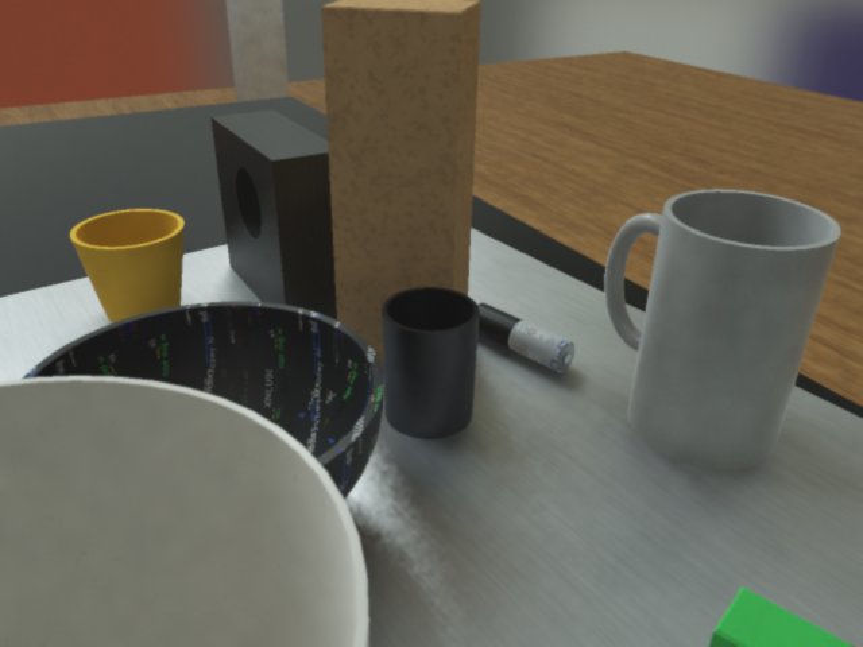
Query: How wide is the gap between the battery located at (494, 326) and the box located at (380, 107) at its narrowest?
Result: Roughly 0.4 cm.
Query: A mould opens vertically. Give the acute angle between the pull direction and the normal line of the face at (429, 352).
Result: Roughly 90°.
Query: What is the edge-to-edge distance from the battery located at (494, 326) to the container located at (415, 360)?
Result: Roughly 5.0 cm.
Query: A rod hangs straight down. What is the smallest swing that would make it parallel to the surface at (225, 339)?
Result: Roughly 11°.
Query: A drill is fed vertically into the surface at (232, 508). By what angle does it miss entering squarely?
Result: Roughly 87°.
